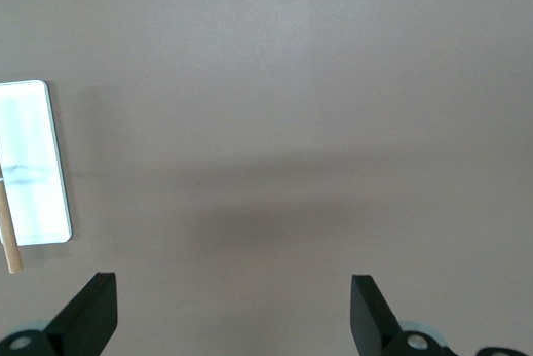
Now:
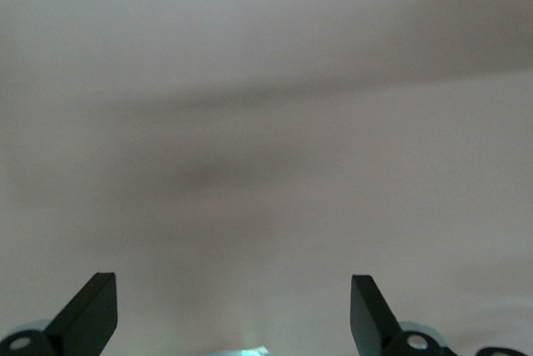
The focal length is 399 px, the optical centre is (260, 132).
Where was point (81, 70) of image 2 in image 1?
[172, 136]
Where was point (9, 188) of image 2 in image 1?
[102, 239]
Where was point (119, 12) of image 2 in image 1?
[207, 87]
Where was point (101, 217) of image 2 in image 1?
[178, 271]
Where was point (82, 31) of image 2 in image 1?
[176, 102]
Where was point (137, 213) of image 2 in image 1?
[211, 268]
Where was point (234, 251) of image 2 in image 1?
[302, 313]
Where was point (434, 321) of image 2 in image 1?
out of view
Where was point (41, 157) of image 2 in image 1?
[132, 212]
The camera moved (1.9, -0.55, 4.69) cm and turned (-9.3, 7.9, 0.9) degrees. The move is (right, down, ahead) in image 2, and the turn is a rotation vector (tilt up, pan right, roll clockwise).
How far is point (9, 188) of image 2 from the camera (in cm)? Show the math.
Same point in image 1: (102, 239)
Lens distortion: small
Corrected for the turn = (102, 239) rotated by (9.3, -7.9, -0.9) degrees = (42, 180)
Parallax in x = 42 - 9 = 33 px
Pixels from centre = 42 - 260 = -218 px
Depth = (focal length * move right - pixels from centre * move ahead) / parallax = (399 * 1.9 - (-218) * 4.69) / 33 = (758.1 - (-1022.42)) / 33 = 1780.52 / 33 = 54.0 cm
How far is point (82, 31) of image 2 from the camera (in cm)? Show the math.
Same point in image 1: (176, 102)
Lens distortion: small
Corrected for the turn = (176, 102) rotated by (9.3, -7.9, -0.9) degrees = (112, 35)
Parallax in x = 112 - 82 = 30 px
Pixels from centre = 112 - 260 = -148 px
Depth = (focal length * move right - pixels from centre * move ahead) / parallax = (399 * 1.9 - (-148) * 4.69) / 30 = (758.1 - (-694.12)) / 30 = 1452.22 / 30 = 48.4 cm
